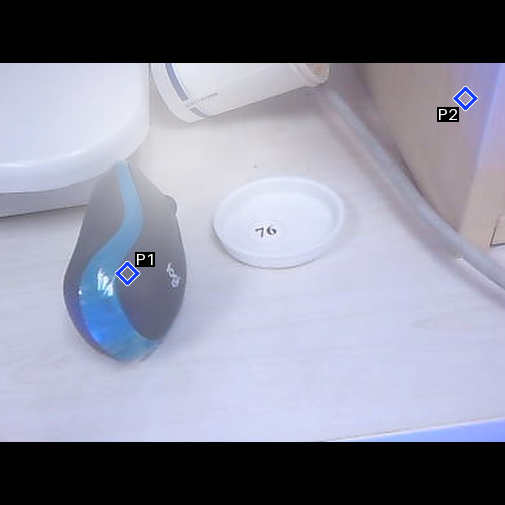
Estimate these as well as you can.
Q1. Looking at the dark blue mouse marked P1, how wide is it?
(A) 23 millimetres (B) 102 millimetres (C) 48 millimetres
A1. (C)

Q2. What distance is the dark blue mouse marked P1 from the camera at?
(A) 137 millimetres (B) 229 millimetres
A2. (B)

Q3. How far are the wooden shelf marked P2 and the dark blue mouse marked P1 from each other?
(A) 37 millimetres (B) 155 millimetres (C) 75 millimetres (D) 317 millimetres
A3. (B)

